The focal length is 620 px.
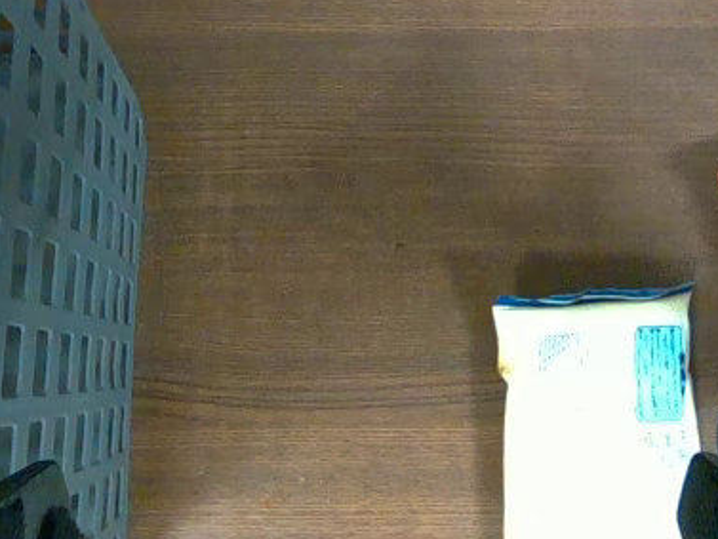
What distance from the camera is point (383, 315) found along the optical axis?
0.420 meters

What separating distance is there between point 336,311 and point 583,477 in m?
0.188

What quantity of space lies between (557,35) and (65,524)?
456 mm

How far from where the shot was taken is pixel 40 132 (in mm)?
265

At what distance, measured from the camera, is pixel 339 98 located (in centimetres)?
44.9

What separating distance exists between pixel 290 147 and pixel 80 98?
161 mm

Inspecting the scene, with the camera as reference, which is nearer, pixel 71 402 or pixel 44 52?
pixel 44 52

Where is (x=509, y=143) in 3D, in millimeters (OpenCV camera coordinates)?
(108, -90, 438)

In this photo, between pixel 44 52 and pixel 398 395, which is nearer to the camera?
pixel 44 52

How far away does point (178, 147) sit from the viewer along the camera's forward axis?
448mm

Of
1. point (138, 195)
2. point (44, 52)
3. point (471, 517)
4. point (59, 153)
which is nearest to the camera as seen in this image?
point (44, 52)

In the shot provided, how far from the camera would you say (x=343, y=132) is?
44.5 centimetres

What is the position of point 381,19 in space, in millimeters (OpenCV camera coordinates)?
(17, -185, 459)

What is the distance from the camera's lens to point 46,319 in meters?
0.273

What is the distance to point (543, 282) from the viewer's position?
419mm

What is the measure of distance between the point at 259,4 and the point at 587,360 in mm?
345

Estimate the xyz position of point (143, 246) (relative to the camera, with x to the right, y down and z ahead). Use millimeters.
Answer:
(-149, -16, 437)

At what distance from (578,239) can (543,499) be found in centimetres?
17.5

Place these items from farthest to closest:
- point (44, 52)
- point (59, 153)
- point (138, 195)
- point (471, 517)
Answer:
point (138, 195) > point (471, 517) > point (59, 153) > point (44, 52)

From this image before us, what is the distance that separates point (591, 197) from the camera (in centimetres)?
42.8

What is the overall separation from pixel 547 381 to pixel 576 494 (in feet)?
0.228

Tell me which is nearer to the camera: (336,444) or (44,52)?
(44,52)

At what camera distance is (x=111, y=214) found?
36.4cm
